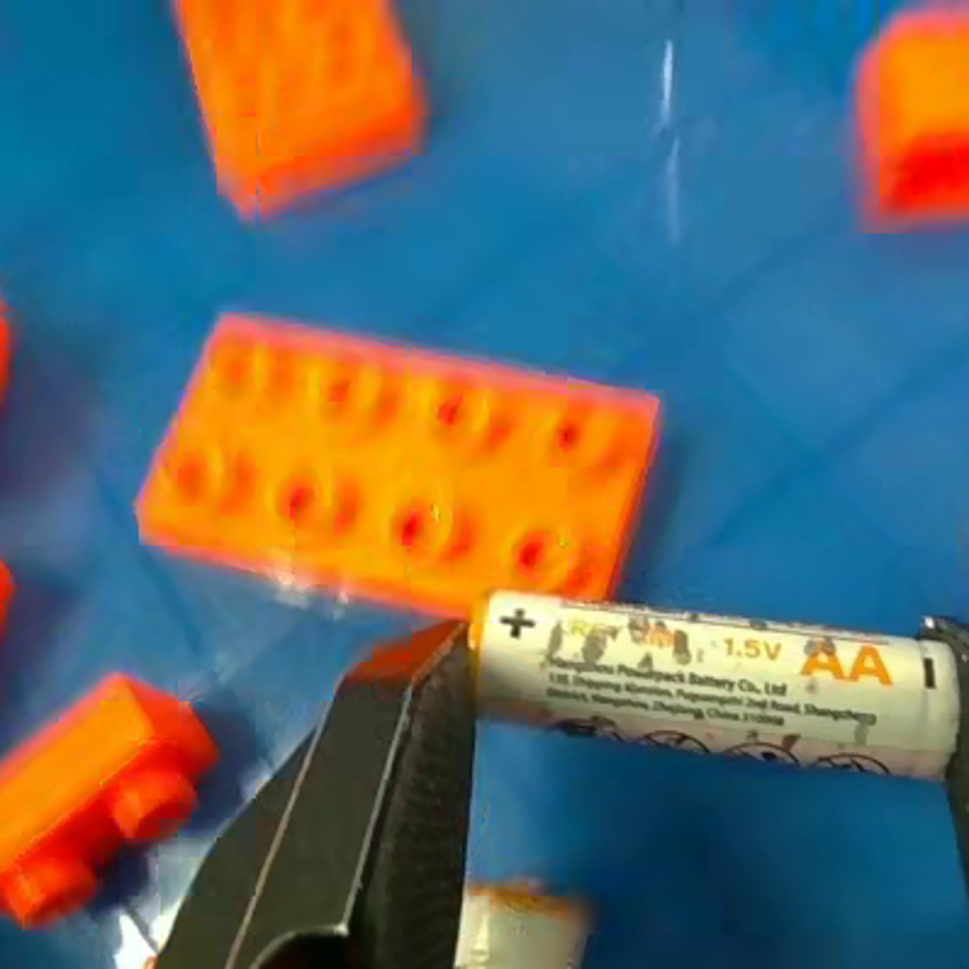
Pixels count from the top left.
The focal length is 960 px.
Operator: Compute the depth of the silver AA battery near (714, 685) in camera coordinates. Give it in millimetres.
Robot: 96
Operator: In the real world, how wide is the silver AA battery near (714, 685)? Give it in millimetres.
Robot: 14
